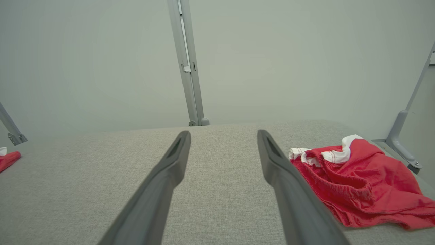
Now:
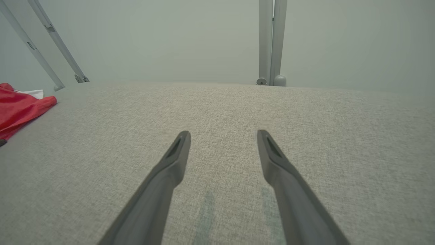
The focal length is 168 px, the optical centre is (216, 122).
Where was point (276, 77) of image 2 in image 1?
[202, 119]
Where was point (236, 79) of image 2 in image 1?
[172, 123]
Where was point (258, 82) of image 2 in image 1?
[190, 124]
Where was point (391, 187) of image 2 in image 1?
[226, 160]
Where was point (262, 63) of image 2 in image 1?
[189, 111]
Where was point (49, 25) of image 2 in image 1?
out of view
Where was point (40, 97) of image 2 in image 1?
[4, 153]
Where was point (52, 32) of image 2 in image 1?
out of view
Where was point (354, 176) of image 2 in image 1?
[214, 159]
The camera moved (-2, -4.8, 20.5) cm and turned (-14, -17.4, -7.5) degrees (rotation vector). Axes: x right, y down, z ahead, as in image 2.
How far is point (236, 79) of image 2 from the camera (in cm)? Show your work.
Match in image 1: (172, 123)
Lens distortion: small
With the camera's turn undone = (172, 123) rotated by (14, 17.4, 7.5) degrees = (227, 79)
Shift in x = 227 - 236 = -9 px, too small to triangulate
Depth by eye ≈ 61.5 cm
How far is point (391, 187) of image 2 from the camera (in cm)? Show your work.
Match in image 1: (226, 160)
Lens distortion: too large to triangulate
Depth by eye ≈ 12.6 cm
